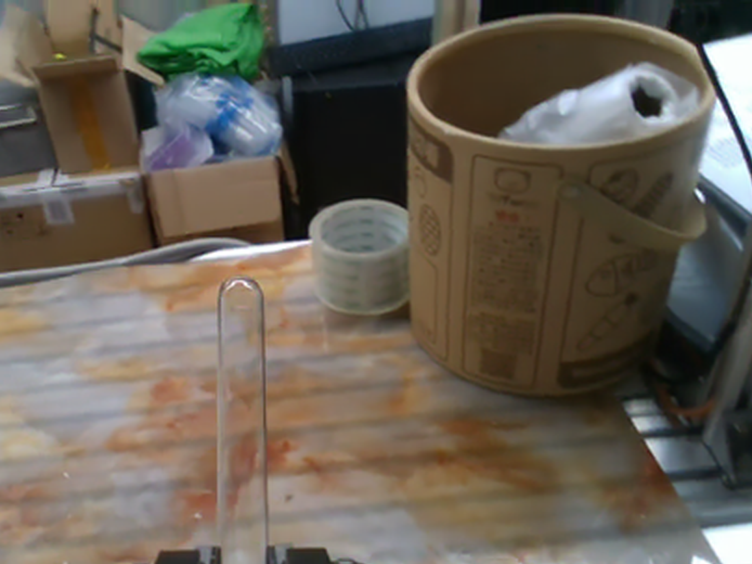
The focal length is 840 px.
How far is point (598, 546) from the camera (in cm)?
54.2
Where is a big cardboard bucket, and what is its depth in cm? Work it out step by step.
Pixel: (552, 225)
Edges: (409, 205), (700, 205)
Size in the image = 700 - 409 = 291 px
Real size ≈ 19.5 cm
Distance = focal length * real size / size in the image = 840 * 19.5 / 291 = 56.3 cm
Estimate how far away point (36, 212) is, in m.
2.083
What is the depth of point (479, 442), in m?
0.617
